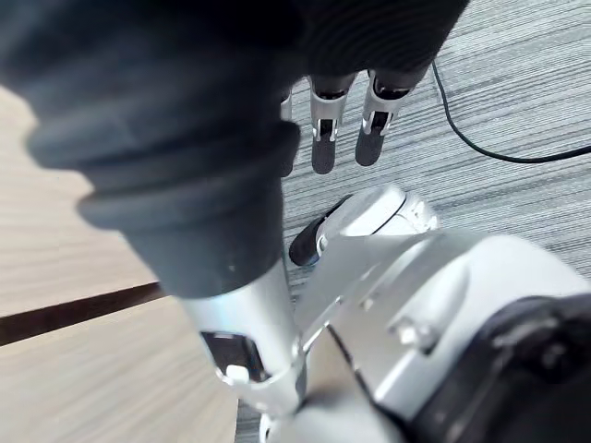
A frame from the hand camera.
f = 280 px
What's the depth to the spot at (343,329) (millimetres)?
roughly 110 millimetres
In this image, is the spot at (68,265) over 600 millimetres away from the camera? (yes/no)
no
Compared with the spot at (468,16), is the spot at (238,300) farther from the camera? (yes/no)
no
